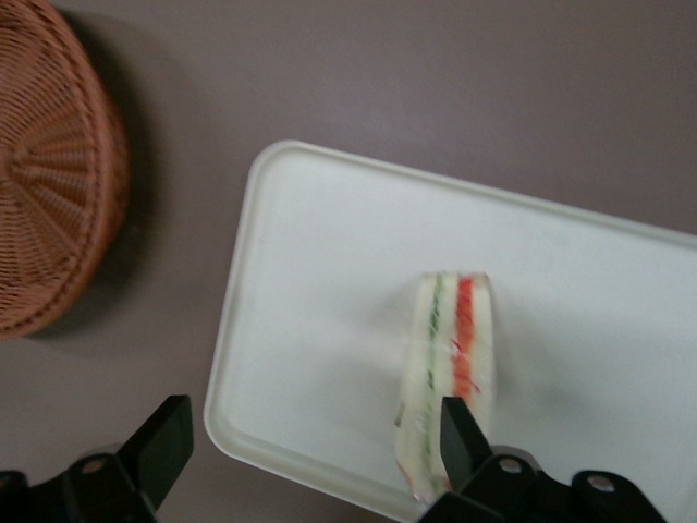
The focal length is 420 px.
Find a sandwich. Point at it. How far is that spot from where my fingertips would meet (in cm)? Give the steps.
Where the fingertips would meet: at (320, 402), depth ~ 16.3 cm
Sandwich: at (449, 372), depth ~ 29.0 cm
Forward = object depth - fingertip depth = 29.0 - 16.3 = 12.7 cm
Right of the fingertips ~ 7.9 cm
Down from the fingertips ~ 2.0 cm
Total distance = sqrt(forward**2 + right**2 + down**2) = sqrt(12.7**2 + 7.9**2 + 2.0**2) = 15.1 cm
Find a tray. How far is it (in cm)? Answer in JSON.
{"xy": [327, 262], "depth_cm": 32.7}
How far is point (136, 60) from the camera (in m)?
0.338
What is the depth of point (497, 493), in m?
0.094
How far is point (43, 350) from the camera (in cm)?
39.9
